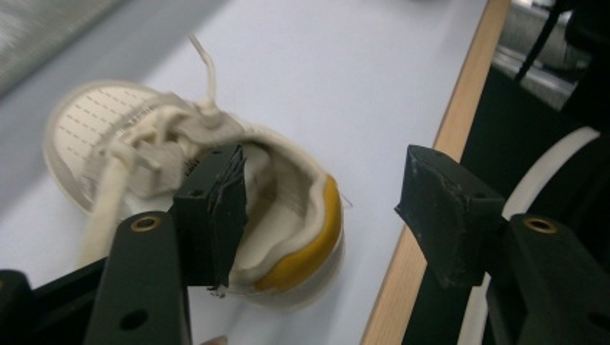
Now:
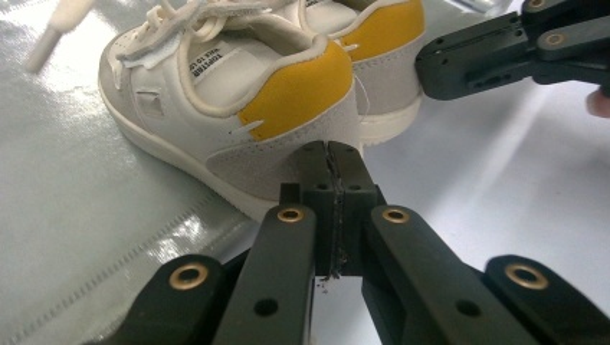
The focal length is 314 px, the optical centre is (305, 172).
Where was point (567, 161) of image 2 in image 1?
out of view
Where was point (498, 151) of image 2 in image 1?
out of view
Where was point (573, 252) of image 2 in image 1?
out of view
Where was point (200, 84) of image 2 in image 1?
out of view
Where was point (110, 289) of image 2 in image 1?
[37, 38]
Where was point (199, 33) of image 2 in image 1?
out of view
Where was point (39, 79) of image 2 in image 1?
out of view
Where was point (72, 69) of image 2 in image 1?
out of view
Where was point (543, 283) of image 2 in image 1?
on the gripper
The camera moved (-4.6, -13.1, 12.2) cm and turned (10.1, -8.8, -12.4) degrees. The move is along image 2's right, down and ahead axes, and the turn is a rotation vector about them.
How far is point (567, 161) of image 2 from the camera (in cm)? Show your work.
In image 1: out of view, so can't triangulate
Depth by eye ≈ 18.9 cm
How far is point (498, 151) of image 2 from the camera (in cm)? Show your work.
In image 1: out of view, so can't triangulate
Depth by eye ≈ 18.9 cm
